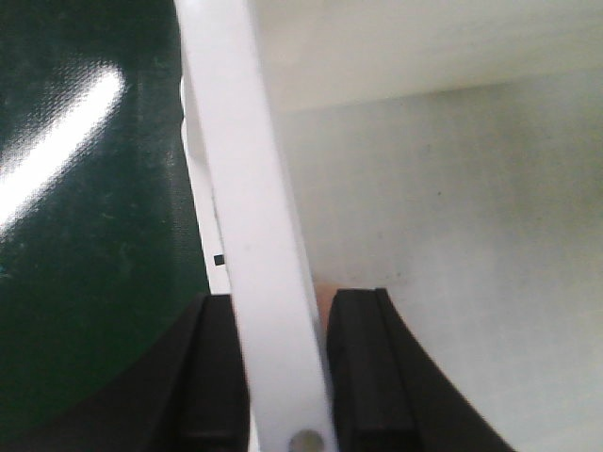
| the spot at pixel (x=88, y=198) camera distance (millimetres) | 321 |
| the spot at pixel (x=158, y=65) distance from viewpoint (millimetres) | 354 |
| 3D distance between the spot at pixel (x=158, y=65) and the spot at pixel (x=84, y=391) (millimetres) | 233 |
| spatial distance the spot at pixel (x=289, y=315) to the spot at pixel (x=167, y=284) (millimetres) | 243 |
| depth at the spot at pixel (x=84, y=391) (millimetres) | 293 |
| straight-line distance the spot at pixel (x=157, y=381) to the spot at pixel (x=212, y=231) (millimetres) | 220 |
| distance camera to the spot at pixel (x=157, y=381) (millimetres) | 78 |
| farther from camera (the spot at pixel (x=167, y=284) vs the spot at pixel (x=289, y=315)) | spot at pixel (x=167, y=284) |
